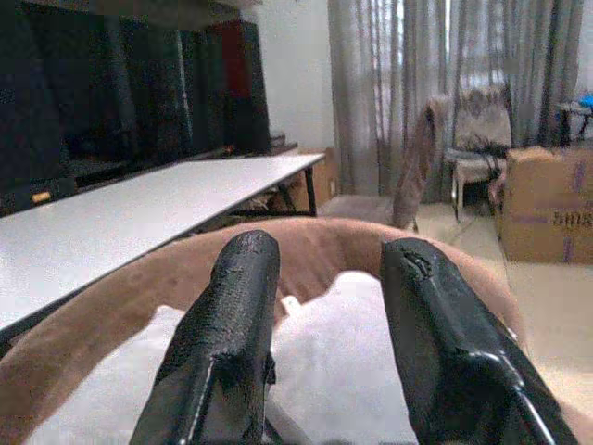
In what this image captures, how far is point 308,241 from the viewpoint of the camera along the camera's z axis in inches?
26.88

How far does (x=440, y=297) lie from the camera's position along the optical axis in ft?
0.229

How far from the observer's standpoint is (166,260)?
0.594m

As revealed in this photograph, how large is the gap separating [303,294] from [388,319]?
1.794 feet

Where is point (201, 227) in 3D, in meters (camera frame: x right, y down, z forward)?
(-0.203, 0.011, 0.783)

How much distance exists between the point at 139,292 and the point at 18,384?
6.60 inches

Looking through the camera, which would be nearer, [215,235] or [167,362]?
[167,362]

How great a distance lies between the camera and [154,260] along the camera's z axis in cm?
59.5

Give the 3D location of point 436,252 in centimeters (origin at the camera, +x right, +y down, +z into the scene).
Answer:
(3.0, 0.7, 8.2)

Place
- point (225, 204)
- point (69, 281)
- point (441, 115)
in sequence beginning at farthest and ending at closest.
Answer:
point (441, 115), point (225, 204), point (69, 281)

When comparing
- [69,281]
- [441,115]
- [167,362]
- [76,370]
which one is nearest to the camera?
[167,362]

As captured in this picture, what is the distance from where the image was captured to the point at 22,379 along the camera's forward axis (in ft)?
1.350

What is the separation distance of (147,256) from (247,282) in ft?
1.933

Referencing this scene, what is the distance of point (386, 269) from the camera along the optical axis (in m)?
0.092

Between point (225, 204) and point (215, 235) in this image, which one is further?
point (225, 204)

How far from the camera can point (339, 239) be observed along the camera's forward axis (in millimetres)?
698

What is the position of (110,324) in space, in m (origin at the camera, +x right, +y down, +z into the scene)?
(-0.245, 0.132, 0.489)

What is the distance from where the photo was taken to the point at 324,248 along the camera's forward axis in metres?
0.683

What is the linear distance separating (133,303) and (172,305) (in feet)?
0.169

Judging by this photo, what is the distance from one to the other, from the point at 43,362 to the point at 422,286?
500mm

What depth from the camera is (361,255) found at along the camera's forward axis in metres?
0.681

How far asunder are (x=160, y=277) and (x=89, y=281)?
11.2 centimetres

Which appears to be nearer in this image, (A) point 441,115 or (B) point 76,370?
(B) point 76,370
